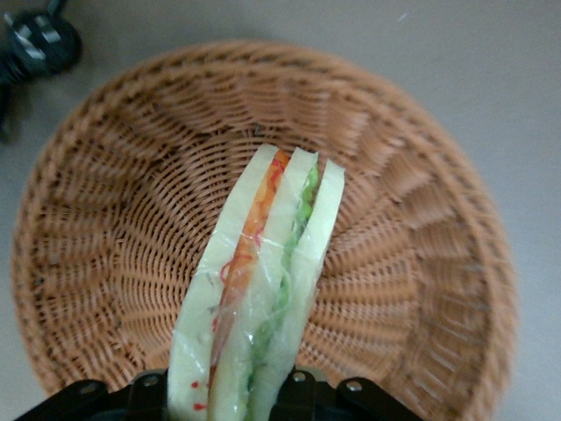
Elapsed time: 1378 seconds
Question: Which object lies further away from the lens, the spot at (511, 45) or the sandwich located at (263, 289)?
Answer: The spot at (511, 45).

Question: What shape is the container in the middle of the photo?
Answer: It is round.

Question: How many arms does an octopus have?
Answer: An octopus has eight arms.

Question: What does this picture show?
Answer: A black gripper is holding a wrapped sandwich over a round brown wicker basket on a plain grey surface, with a black object in the top left corner.

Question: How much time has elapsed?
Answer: 1378 seconds have elapsed.

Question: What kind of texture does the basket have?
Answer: It has a woven wicker texture.

